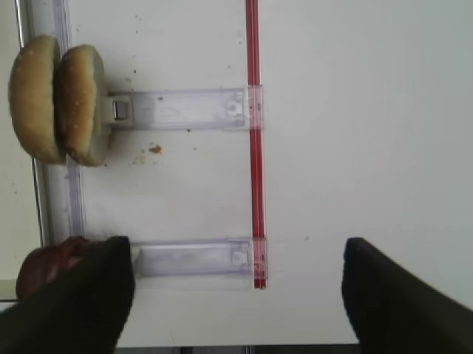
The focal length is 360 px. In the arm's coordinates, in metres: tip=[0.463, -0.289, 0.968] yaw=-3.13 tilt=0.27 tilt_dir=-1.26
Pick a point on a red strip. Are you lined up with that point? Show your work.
Red strip: pixel (255, 169)
Where the gripper would land: (255, 176)
Error right in the picture ≈ 0.000 m
Error up in the picture ≈ 0.005 m
Picture right, in the arm's axes = (cos(yaw), sin(yaw)) = (cos(-3.13), sin(-3.13)) = (-1.000, -0.012)
Picture up, in the arm's axes = (-sin(yaw), cos(yaw)) = (0.012, -1.000)
Move = error right × picture right + error up × picture up = 0.000 × (-1.000, -0.012) + 0.005 × (0.012, -1.000) = (0.000, -0.005) m
Target = tip + move = (0.463, -0.289) + (0.000, -0.005) = (0.463, -0.294) m
Length of the move = √(0.000² + (-0.005)²) = 0.005 m
Lined up (within 0.02 m)? 0.005 < 0.02, so yes
